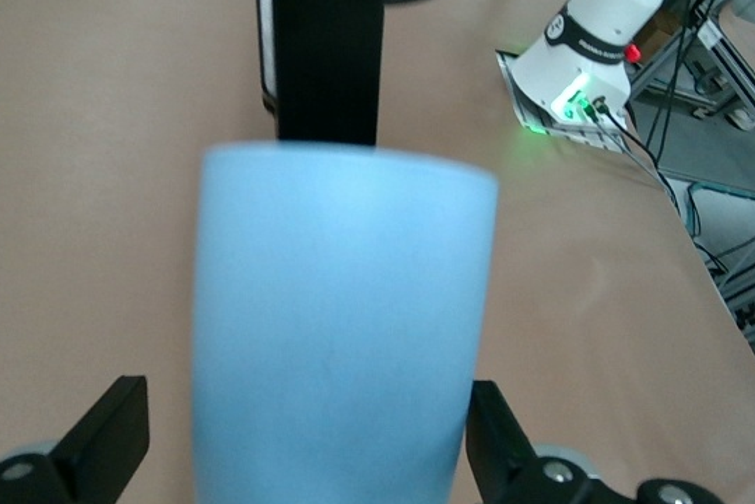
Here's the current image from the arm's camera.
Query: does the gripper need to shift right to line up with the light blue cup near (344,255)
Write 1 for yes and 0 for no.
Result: 1
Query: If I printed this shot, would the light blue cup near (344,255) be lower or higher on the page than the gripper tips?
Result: higher
